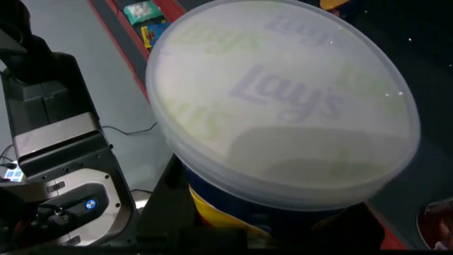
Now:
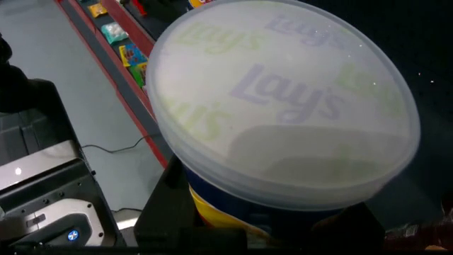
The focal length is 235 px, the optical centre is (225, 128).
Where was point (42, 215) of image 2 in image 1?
[62, 182]
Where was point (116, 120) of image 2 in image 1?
[133, 102]
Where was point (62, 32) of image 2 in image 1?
[84, 15]
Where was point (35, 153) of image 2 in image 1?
[56, 122]
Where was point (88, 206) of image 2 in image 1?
[106, 177]
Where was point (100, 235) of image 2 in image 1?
[117, 205]
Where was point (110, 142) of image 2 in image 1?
[127, 123]
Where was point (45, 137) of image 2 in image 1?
[66, 108]
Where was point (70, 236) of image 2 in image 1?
[88, 205]
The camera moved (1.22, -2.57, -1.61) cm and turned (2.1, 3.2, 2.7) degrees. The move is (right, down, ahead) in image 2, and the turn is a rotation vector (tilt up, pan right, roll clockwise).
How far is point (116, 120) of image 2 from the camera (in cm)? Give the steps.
Match in image 1: (133, 102)
Lens distortion: small
With the camera's turn undone = (133, 102) rotated by (-2.1, -3.2, -2.7) degrees = (117, 115)
Parallax in y = 115 - 120 = -5 px, too small to triangulate
Depth by eye ≈ 142.7 cm
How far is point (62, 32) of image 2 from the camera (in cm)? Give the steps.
Match in image 1: (84, 15)
Lens distortion: small
With the camera's turn undone = (84, 15) rotated by (-2.1, -3.2, -2.7) degrees = (63, 29)
Parallax in y = 29 - 32 = -3 px, too small to triangulate
Depth by eye ≈ 177.6 cm
